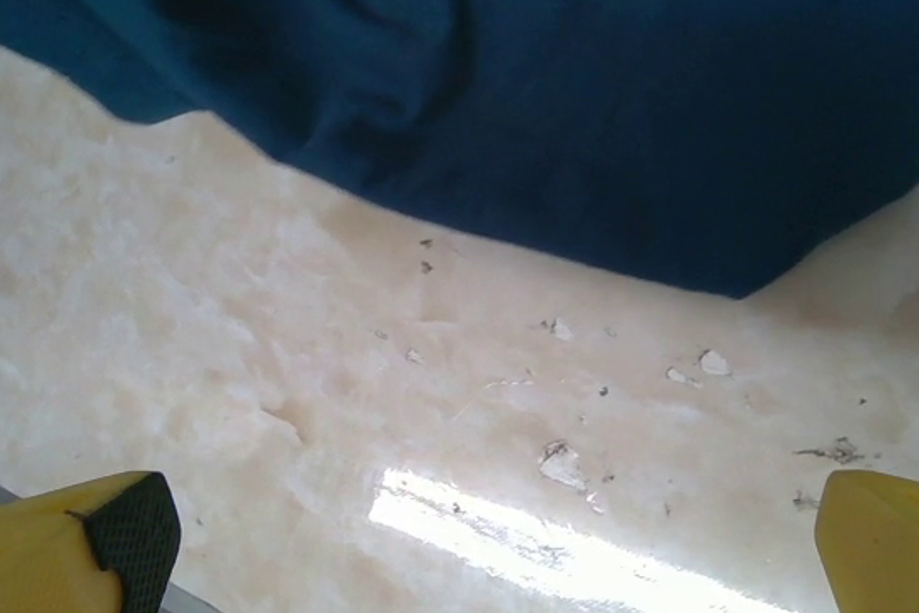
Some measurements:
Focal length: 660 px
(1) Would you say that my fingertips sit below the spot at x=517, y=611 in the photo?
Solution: No.
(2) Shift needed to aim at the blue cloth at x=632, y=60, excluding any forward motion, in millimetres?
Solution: Right: 43 mm, up: 38 mm.
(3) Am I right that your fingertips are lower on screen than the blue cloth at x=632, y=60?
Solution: Yes.
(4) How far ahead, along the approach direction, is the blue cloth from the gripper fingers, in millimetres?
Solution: 140 mm.
